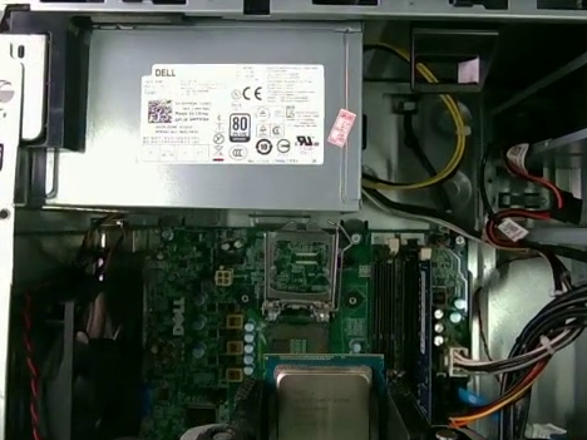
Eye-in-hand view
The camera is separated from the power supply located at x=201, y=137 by 0.208 meters.
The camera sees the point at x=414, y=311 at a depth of 0.337 meters.
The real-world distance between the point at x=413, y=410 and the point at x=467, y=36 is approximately 0.156 meters.
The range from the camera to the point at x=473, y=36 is 0.207 meters.
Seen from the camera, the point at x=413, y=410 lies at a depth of 0.126 meters.
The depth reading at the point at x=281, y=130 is 0.207 meters.
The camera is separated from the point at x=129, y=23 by 0.207 meters.
